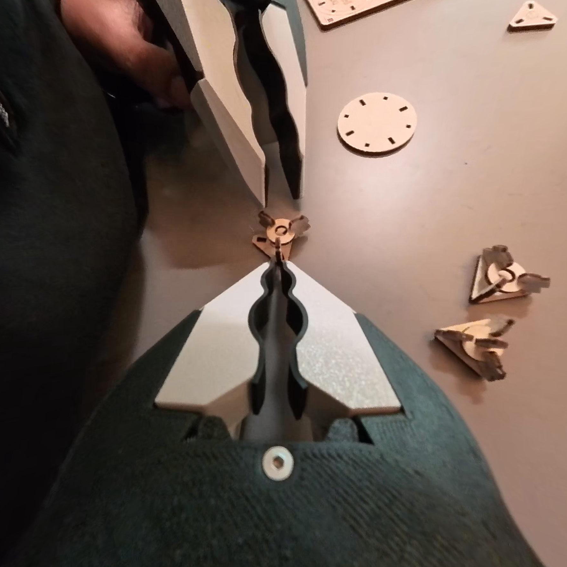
Straight-line distance, the small triangular plywood assembly at (280, 232) to the grey table at (437, 194): 10cm.
The range from the camera to the small triangular plywood assembly at (280, 232) is 16cm.
Of the spot at (307, 383) and the spot at (360, 307), the camera is farther from the spot at (360, 307).
The camera sees the spot at (79, 35) at a depth of 15cm.
